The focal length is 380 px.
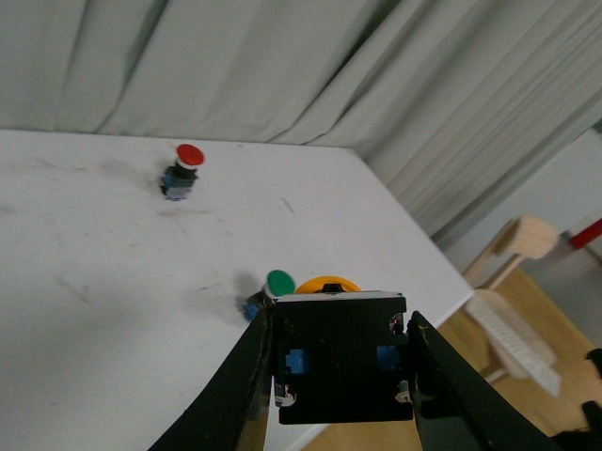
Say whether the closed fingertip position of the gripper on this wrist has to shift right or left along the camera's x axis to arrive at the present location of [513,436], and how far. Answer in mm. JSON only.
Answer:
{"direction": "right", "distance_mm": 26}

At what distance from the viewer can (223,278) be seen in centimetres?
48.3

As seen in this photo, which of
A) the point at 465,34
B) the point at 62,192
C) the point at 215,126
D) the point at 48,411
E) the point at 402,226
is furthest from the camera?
the point at 402,226

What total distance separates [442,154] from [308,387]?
113.3cm

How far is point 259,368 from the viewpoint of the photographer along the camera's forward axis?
0.075 metres

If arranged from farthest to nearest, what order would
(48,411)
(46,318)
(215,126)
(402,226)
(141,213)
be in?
(402,226), (215,126), (141,213), (46,318), (48,411)

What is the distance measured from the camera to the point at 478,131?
1087 millimetres

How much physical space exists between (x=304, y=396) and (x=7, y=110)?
19.77 inches

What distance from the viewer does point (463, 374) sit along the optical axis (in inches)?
2.95

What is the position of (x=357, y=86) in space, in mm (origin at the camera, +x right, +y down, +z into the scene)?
(111, -282, 730)

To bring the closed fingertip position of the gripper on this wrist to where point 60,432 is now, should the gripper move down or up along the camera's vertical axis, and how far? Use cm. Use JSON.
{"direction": "down", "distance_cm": 13.6}

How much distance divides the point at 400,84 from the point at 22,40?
0.637 meters

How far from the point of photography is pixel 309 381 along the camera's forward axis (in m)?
0.089

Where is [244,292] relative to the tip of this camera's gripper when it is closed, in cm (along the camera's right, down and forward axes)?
(-8.3, 5.9, 38.6)

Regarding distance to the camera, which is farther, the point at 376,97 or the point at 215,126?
the point at 376,97

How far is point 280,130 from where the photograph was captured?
0.726m

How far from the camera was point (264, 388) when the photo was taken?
7.8cm

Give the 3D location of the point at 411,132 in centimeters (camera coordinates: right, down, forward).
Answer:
(27.0, -24.3, 91.6)

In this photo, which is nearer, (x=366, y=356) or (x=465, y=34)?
(x=366, y=356)

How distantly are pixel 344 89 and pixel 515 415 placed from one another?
704 millimetres

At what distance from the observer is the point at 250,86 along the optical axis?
58.5 cm

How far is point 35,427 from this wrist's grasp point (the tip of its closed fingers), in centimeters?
30.6

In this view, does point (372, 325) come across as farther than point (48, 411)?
No

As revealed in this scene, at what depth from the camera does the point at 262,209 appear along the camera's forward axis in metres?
0.624

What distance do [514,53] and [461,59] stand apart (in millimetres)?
153

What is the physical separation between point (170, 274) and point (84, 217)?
0.117 metres

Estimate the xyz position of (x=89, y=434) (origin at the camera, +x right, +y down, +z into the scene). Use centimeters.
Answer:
(-17.0, 16.4, 29.9)
